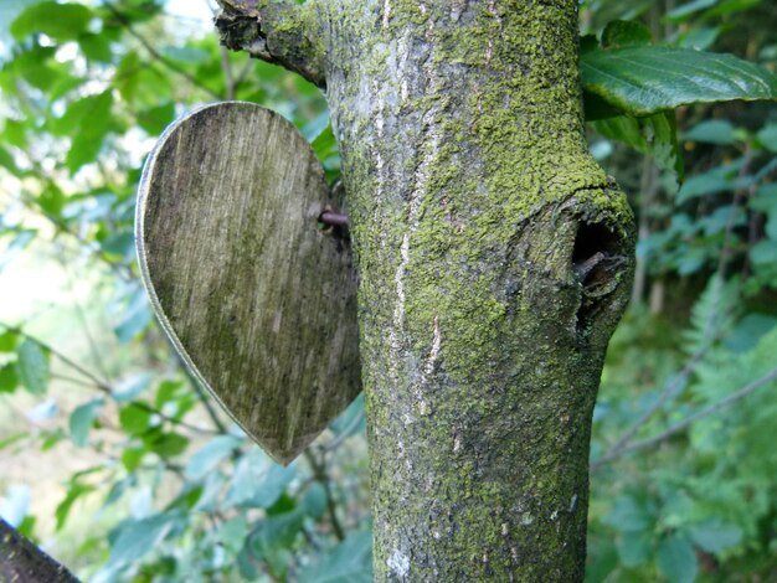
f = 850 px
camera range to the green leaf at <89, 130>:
56.2 cm
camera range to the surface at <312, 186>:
36.1 cm
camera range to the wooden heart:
34.6 cm
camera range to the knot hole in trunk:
32.2 cm
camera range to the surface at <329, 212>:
36.4 cm
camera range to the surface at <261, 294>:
35.0 cm
